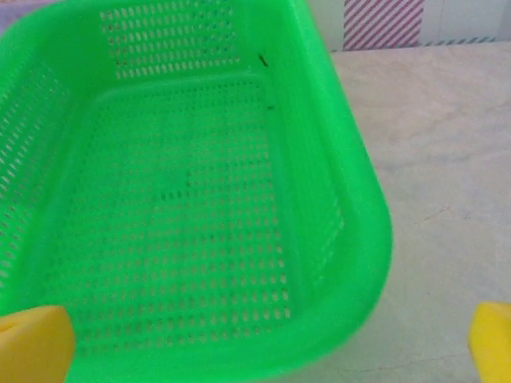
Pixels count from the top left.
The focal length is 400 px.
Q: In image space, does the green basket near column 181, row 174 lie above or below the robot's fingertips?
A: above
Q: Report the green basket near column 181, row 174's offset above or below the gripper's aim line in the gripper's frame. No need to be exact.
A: down 7 centimeters
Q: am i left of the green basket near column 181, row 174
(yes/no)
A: no
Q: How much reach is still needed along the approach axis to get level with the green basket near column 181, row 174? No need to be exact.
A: 23 centimeters
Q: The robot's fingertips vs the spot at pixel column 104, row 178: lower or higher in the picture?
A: lower
